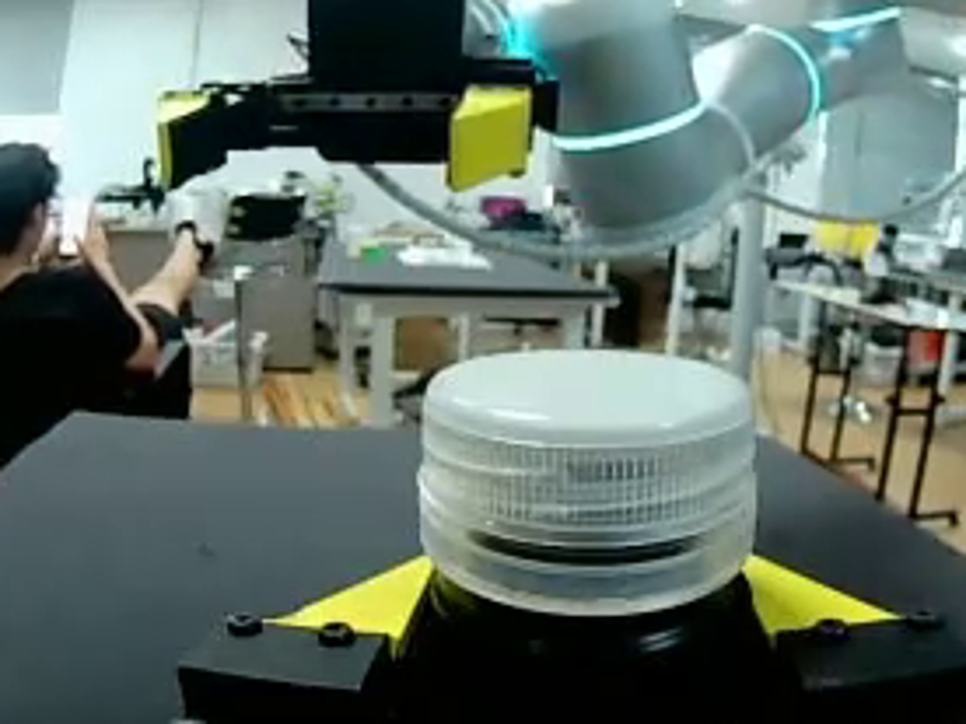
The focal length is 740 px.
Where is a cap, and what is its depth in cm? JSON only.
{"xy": [582, 473], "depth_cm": 8.2}
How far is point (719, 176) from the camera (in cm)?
49.8
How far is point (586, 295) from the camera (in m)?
2.028
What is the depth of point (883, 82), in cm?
60.1
